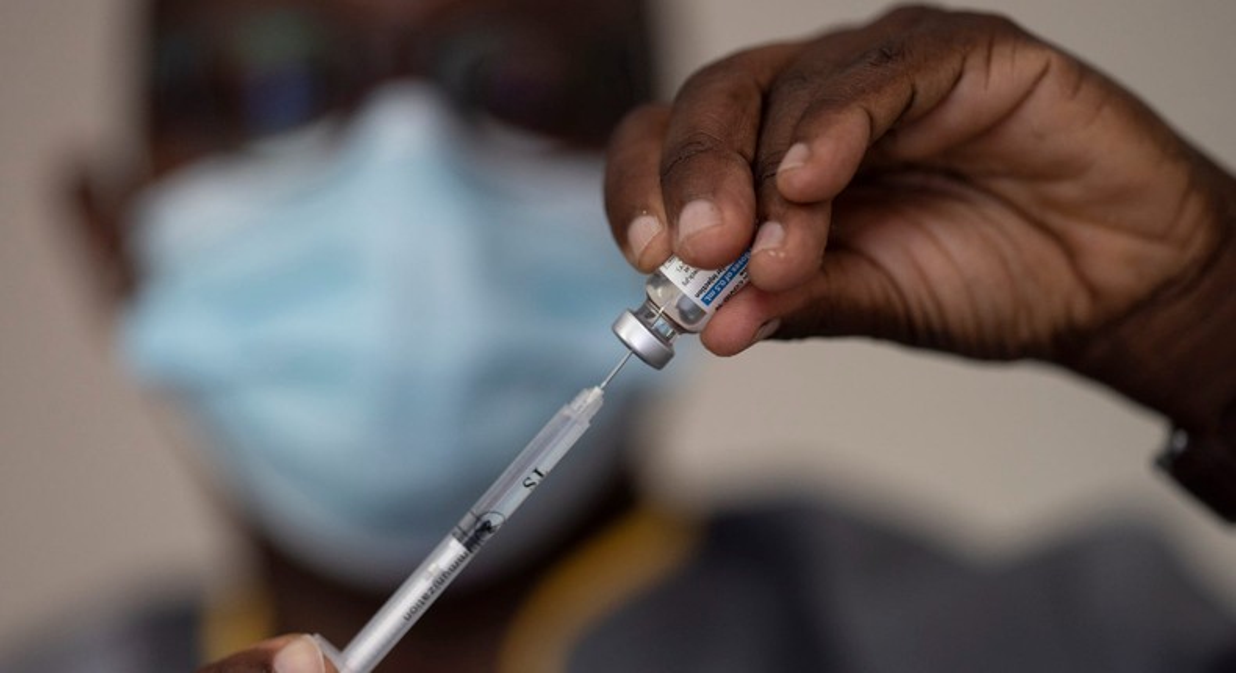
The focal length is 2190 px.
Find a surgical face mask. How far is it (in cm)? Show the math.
Position in the image: (380, 329)
Endpoints: (132, 305), (639, 371)
Size in the image = √((639 - 132)² + (371 - 305)²) = 511 px
Physical size ≈ 16.0 cm
Depth = focal length × physical size / size in the image = 2190 × 16.0 / 511 = 68.6 cm
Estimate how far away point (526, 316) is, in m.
0.68
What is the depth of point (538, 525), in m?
0.72
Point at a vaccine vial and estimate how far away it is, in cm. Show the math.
Position in the image: (676, 307)
Endpoints: (626, 346), (748, 251)
Size in the image = √((748 - 626)² + (346 - 251)²) = 155 px
Physical size ≈ 3.0 cm
Depth = focal length × physical size / size in the image = 2190 × 3.0 / 155 = 42.4 cm
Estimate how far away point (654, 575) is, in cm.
79.6
